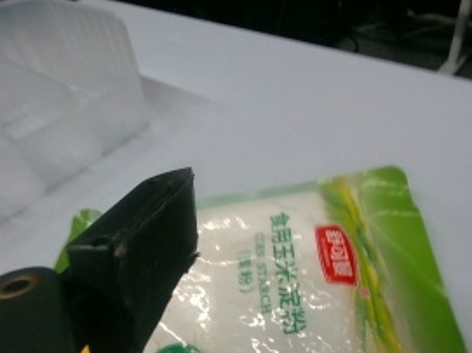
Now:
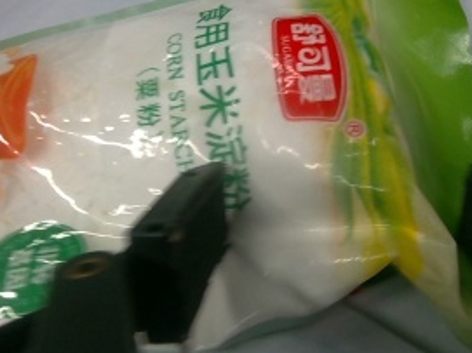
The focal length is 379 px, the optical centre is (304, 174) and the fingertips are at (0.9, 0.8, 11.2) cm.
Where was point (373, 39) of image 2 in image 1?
[368, 236]
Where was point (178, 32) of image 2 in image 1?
[260, 231]
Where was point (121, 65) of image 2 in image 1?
[225, 247]
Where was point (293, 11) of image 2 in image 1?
[324, 221]
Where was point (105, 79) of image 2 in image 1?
[215, 254]
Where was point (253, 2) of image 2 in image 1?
[300, 212]
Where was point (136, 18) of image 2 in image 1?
[227, 213]
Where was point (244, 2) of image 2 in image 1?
[295, 212]
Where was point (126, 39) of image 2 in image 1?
[227, 231]
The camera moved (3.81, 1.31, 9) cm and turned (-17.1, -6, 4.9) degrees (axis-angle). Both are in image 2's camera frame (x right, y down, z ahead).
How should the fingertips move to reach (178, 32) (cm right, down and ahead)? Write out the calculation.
Match in image 1: (260, 231)
Lens distortion: small
Corrected for the turn = (260, 231) rotated by (17.1, 6, -4.9) degrees = (300, 119)
Disparity in x = 300 - 178 = 122 px
Pixels from centre = 300 - 304 = -4 px
Depth = (focal length * move right - pixels from centre * move ahead) / disparity = (379 * 3.81 - (-4) * 9) / 122 = (1443.99 - (-36)) / 122 = 1479.99 / 122 = 12.1 cm
Right of the camera = (x - centre x) * depth / focal length = (178 - 304) * 12.1 / 379 = -4.0 cm
Down from the camera = (y - centre y) * depth / focal length = (32 - 174) * 12.1 / 379 = -4.5 cm
Offset = (right, down, depth) - fingertips = (-4.0, -4.5, 12.1) - (0.9, 0.8, 11.2) = (-4.9, -5.3, 0.9) cm
Between the fingers? no
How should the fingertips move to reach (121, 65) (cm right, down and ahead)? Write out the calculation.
Match in image 1: (225, 247)
Lens distortion: small
Corrected for the turn = (225, 247) rotated by (17.1, 6, -4.9) degrees = (268, 137)
Disparity in x = 268 - 121 = 147 px
Pixels from centre = 268 - 304 = -36 px
Depth = (focal length * move right - pixels from centre * move ahead) / disparity = (379 * 3.81 - (-36) * 9) / 147 = (1443.99 - (-324)) / 147 = 1767.99 / 147 = 12.0 cm
Right of the camera = (x - centre x) * depth / focal length = (121 - 304) * 12.0 / 379 = -5.8 cm
Down from the camera = (y - centre y) * depth / focal length = (65 - 174) * 12.0 / 379 = -3.5 cm
Offset = (right, down, depth) - fingertips = (-5.8, -3.5, 12.0) - (0.9, 0.8, 11.2) = (-6.7, -4.3, 0.8) cm
Between the fingers? no
